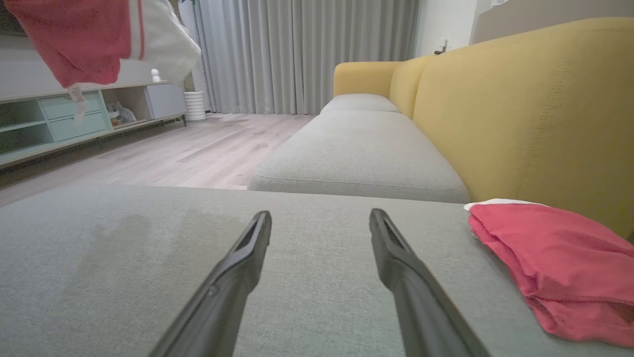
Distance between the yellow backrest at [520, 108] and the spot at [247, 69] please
12.4 ft

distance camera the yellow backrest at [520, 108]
1.6 ft

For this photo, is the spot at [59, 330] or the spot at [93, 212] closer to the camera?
the spot at [59, 330]

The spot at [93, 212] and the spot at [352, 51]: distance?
11.7 ft

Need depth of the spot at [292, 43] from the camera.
10.8 ft

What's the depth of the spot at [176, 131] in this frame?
8.8 ft

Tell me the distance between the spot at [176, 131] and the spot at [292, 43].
6.3 ft

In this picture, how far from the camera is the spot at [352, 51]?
10.6 ft

